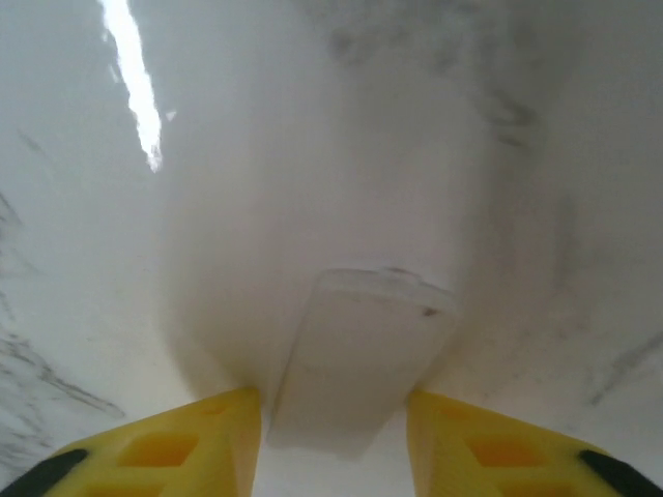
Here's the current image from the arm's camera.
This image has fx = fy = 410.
the depth at the surface at <122, 393>?
[1] 5.3cm
[2] 9.1cm
[2]
the depth at the surface at <485, 357>?
[1] 8.1cm
[2] 4.3cm
[1]
the depth at the surface at <391, 206>?
[1] 12.8cm
[2] 5.8cm
[3] 27.8cm
[4] 60.6cm
[2]
the depth at the surface at <45, 380>?
[1] 2.8cm
[2] 4.9cm
[3] 1.5cm
[4] 8.8cm
[4]
the depth at the surface at <635, 419>?
[1] 20.7cm
[2] 9.6cm
[2]
